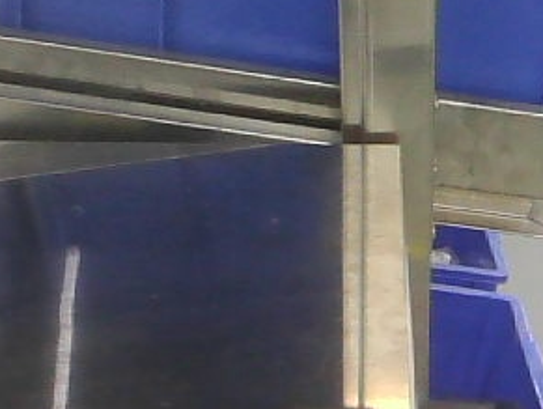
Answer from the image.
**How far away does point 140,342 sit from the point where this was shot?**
0.401 m

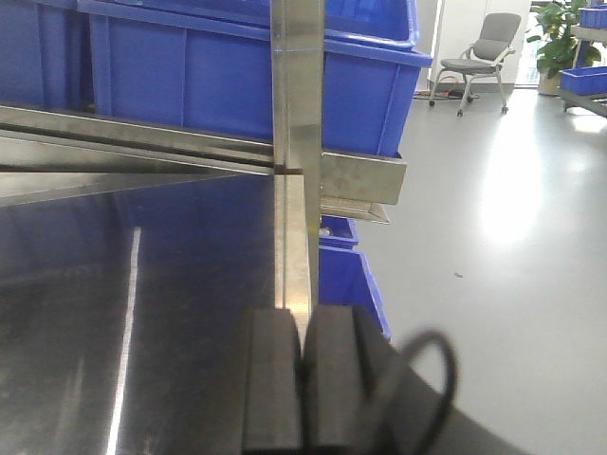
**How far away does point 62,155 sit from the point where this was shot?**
0.619 m

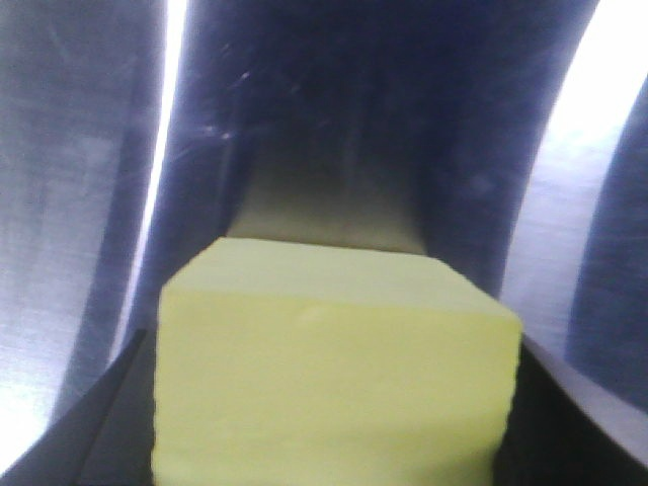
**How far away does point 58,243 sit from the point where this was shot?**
0.139 m

